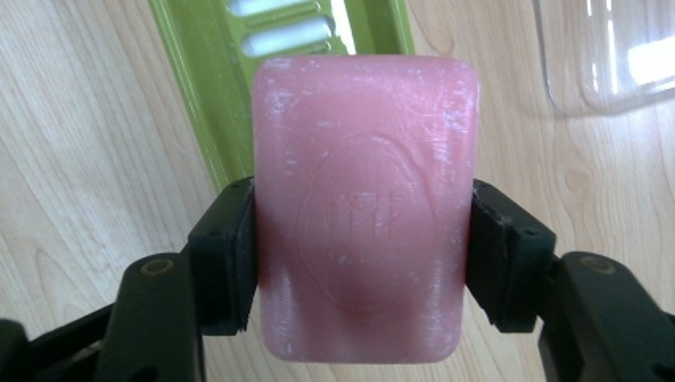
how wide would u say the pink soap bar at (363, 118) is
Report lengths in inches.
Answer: approximately 2.0 inches
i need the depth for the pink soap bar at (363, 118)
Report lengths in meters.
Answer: approximately 0.073 meters
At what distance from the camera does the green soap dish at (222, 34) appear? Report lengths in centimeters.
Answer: approximately 14.9 centimeters
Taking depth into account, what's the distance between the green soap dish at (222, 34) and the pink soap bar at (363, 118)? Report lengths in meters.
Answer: approximately 0.108 meters
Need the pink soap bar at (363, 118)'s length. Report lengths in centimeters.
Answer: approximately 7.2 centimeters
